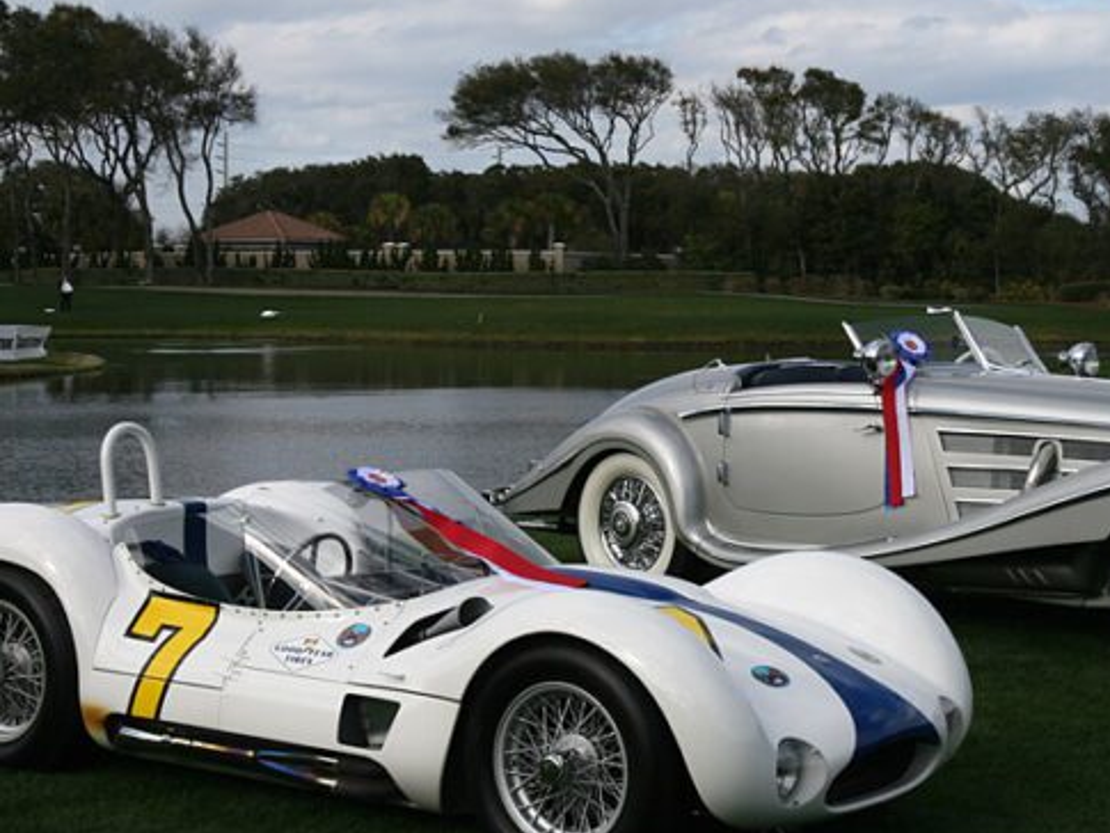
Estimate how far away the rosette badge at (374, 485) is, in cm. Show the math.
Opposite edges: (347, 474), (407, 491)
Real size ≈ 22.4 cm
Apparent size = √((407 − 347)² + (491 − 474)²) = 62 px
Focal length ≈ 1770 px
Distance = focal length × real size ÷ apparent size = 1770 × 22.4 ÷ 62 = 639.5 cm
